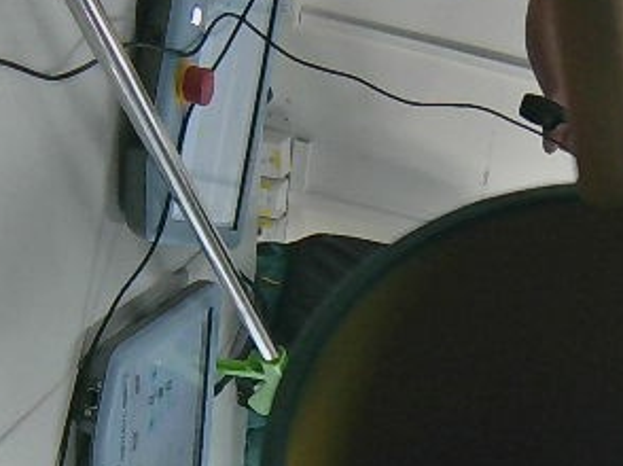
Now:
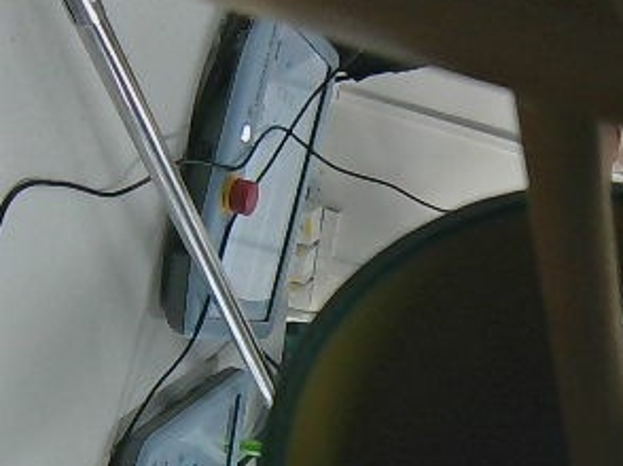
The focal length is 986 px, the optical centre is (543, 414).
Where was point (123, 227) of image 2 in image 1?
[71, 116]
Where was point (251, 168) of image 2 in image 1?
[204, 55]
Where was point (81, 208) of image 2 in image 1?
[22, 91]
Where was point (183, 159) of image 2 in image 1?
[131, 43]
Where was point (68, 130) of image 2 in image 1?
[0, 0]
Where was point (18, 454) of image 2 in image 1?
out of view
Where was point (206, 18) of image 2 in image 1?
out of view
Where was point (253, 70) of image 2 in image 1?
out of view
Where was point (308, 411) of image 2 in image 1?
on the gripper
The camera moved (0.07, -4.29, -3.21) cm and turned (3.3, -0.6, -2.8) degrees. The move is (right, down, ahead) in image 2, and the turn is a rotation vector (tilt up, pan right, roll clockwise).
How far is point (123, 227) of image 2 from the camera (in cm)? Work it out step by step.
Match in image 1: (71, 116)
Lens distortion: small
Corrected for the turn = (71, 116) rotated by (-3.3, 0.6, 2.8) degrees = (104, 156)
Disparity in y = 156 − 227 = -71 px
Pixels from centre = 156 − 414 = -258 px
Depth = (focal length × move down − pixels from centre × move ahead) / disparity = (986 × (-4.29) − (-258) × (-3.21)) / (-71) = (-4229.94 − 828.18) / (-71) = -5058.12 / (-71) = 71.2 cm
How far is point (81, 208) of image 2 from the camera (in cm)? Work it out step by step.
Match in image 1: (22, 91)
Lens distortion: small
Corrected for the turn = (22, 91) rotated by (-3.3, 0.6, 2.8) degrees = (59, 130)
Disparity in y = 130 − 208 = -78 px
Pixels from centre = 130 − 414 = -284 px
Depth = (focal length × move down − pixels from centre × move ahead) / disparity = (986 × (-4.29) − (-284) × (-3.21)) / (-78) = (-4229.94 − 911.64) / (-78) = -5141.58 / (-78) = 65.9 cm
